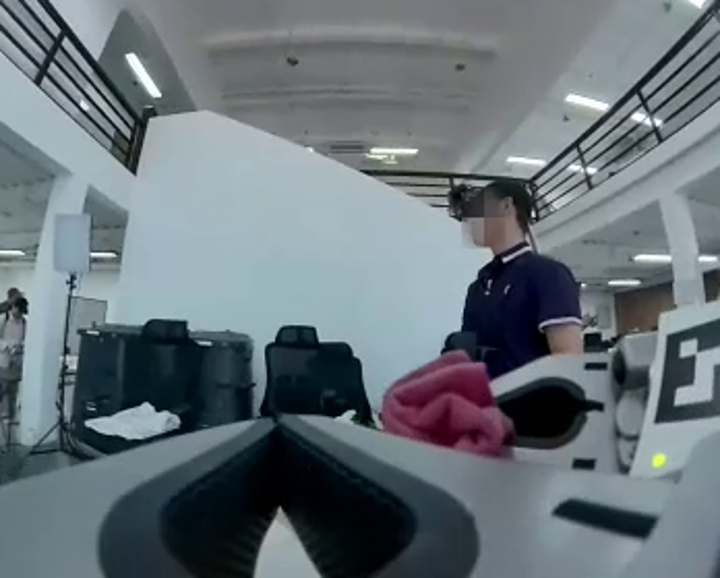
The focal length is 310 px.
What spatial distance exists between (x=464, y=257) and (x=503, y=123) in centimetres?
502.9

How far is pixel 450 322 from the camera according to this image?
10.458 ft

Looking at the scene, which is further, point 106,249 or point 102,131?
point 106,249

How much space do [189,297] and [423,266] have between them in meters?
2.366

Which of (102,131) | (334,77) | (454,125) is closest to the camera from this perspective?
(102,131)

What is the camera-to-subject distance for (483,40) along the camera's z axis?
5.127 m

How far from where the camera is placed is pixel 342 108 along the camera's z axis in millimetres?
6779

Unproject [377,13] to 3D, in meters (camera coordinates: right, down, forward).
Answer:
(0.593, -4.795, 4.476)

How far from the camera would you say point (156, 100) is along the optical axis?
447.8 centimetres

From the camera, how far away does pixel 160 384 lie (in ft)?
6.240

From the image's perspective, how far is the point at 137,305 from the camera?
8.700 ft

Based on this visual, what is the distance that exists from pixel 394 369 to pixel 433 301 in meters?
0.775

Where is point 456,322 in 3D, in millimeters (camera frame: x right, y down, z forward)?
(962, 331, 3200)

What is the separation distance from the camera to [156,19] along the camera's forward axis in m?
2.805

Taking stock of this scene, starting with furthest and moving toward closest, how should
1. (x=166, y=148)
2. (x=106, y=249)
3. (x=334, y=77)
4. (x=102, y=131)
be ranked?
(x=334, y=77), (x=106, y=249), (x=166, y=148), (x=102, y=131)

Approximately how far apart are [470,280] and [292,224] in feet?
6.308

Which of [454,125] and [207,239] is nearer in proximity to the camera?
[207,239]

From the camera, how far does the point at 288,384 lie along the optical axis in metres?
2.348

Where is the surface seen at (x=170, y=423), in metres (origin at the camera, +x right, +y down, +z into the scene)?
(-1.083, 0.841, 1.575)

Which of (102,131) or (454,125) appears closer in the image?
(102,131)

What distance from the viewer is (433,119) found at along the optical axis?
7.345m

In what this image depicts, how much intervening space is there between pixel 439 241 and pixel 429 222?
0.223 metres

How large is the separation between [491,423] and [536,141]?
912.2 cm
